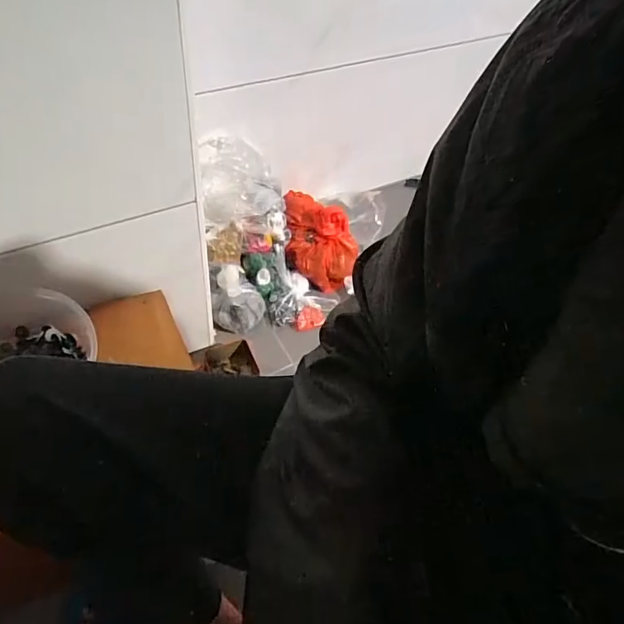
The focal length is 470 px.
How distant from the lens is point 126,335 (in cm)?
68.7

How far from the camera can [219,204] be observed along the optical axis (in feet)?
3.16

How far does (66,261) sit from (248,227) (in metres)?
0.48

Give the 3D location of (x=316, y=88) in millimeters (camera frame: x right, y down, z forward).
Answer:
(6, -515, 1048)

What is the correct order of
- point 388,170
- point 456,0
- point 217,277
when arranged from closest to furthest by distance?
point 217,277 → point 456,0 → point 388,170

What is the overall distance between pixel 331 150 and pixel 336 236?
339 millimetres

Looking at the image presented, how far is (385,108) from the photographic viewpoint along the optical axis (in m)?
1.28

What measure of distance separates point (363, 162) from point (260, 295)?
2.052ft

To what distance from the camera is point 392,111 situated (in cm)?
130.4

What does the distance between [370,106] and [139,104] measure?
75.1 cm

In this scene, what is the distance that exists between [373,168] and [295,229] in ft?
1.52

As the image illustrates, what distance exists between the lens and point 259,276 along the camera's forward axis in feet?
3.62

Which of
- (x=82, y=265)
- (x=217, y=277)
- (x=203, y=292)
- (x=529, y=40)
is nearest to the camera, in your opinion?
(x=529, y=40)

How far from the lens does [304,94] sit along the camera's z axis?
105.3 cm

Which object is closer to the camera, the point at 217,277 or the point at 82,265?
the point at 82,265

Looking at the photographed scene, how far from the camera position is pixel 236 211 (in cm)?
99.1

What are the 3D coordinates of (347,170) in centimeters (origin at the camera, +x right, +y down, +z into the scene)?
(10.4, -43.7, 141.7)

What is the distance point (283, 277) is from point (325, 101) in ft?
1.46

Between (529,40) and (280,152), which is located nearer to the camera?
(529,40)

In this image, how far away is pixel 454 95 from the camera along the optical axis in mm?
1363

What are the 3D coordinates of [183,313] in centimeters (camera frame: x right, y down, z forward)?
(-26.0, 0.0, 92.5)

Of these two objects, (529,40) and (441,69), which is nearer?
(529,40)

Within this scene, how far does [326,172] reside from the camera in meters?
1.38
